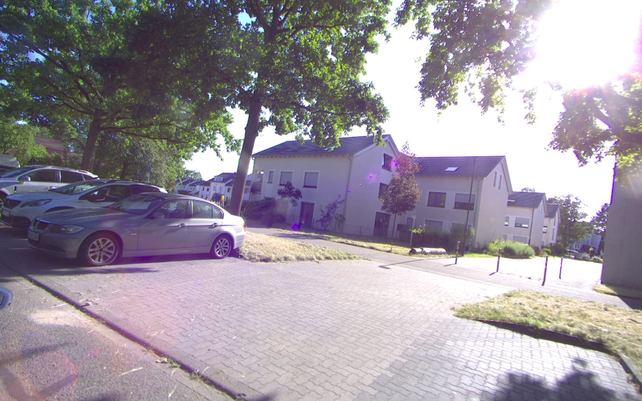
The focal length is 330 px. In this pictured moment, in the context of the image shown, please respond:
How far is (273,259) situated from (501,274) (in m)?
9.28

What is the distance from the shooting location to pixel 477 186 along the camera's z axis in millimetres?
31307

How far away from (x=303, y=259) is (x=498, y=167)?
31.1 meters

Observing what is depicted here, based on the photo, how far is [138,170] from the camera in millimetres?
38376

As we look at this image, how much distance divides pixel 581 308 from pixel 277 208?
2154 centimetres

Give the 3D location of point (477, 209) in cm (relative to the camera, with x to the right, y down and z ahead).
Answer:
(1455, -3, 3099)

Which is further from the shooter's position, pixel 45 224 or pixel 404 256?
pixel 404 256

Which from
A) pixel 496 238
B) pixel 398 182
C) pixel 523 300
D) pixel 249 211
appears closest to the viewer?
pixel 523 300

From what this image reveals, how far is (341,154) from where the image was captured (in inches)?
1170

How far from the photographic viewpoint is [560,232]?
74.3m

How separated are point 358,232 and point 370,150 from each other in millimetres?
9186

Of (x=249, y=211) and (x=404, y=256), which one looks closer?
(x=404, y=256)

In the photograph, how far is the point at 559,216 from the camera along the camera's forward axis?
69.6 meters

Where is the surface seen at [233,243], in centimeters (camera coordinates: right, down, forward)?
(-233, 86, 860)

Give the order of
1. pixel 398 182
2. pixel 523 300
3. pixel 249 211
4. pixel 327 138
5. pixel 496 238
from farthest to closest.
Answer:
pixel 496 238 > pixel 249 211 > pixel 398 182 > pixel 327 138 > pixel 523 300

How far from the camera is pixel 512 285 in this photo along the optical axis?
34.8 ft

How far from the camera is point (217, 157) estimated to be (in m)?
20.1

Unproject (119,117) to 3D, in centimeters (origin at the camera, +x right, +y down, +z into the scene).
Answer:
(-1310, -571, 2129)

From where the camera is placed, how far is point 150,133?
19.8m

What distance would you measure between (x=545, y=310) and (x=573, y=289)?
6.79 m

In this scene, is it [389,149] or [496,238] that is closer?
[389,149]

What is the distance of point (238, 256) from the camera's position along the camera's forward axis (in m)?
8.77

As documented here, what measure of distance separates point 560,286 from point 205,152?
20.8 meters
